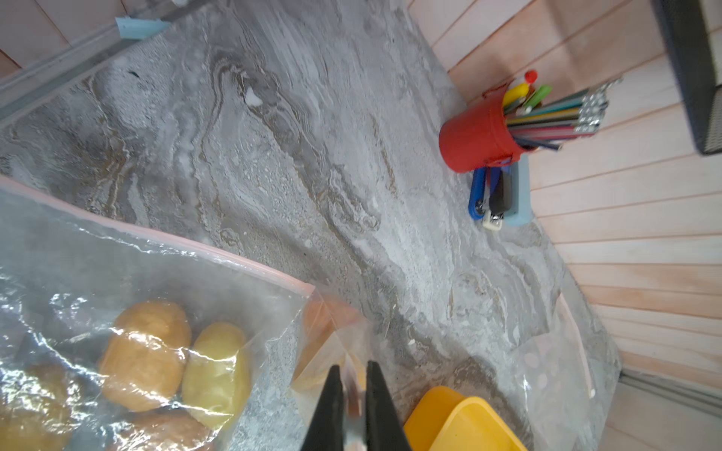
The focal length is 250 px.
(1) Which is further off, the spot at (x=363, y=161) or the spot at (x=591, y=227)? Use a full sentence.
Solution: When the spot at (x=363, y=161) and the spot at (x=591, y=227) are compared by camera distance, the farther is the spot at (x=591, y=227).
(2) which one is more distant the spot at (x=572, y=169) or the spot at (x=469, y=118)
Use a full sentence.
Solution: As for the spot at (x=572, y=169) and the spot at (x=469, y=118), the farther away is the spot at (x=572, y=169).
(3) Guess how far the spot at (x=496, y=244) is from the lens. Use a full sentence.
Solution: The camera sees the spot at (x=496, y=244) at a depth of 47 cm.
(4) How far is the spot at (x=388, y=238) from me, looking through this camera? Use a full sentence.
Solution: The distance between the lens and the spot at (x=388, y=238) is 38 cm.
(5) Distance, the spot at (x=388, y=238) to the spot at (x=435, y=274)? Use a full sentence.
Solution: The spot at (x=388, y=238) and the spot at (x=435, y=274) are 10 cm apart.
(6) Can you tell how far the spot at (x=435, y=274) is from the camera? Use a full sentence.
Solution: The spot at (x=435, y=274) appears at a camera distance of 41 cm.
